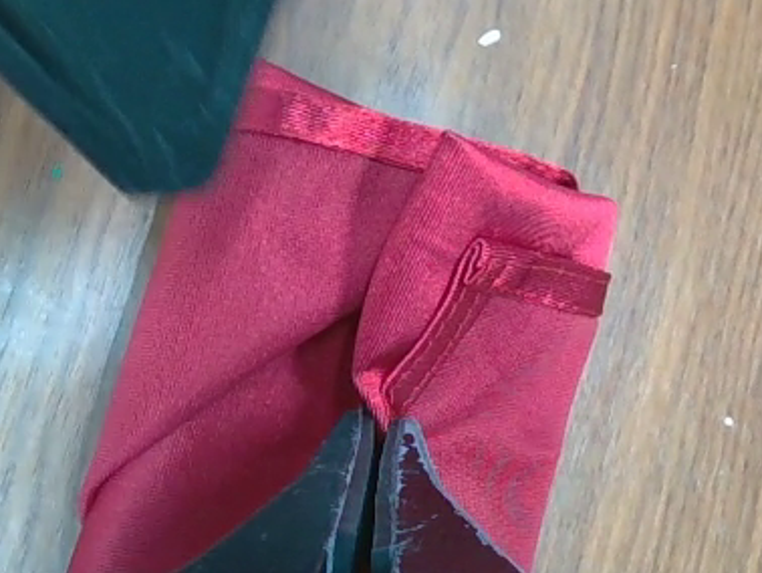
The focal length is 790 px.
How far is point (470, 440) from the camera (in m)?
0.163
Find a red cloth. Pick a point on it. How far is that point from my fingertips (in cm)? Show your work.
Where the fingertips would meet: at (380, 435), depth ≈ 14.8 cm
Red cloth: at (396, 267), depth ≈ 15.2 cm
Forward = object depth - fingertip depth = 15.2 - 14.8 = 0.4 cm
Right of the fingertips ≈ 0.3 cm
Down from the fingertips ≈ -3.2 cm
Total distance = sqrt(forward^2 + right^2 + down^2) = sqrt(0.4^2 + 0.3^2 + (-3.2)^2) = 3.2 cm
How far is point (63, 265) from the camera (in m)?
0.147
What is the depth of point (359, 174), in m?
0.156
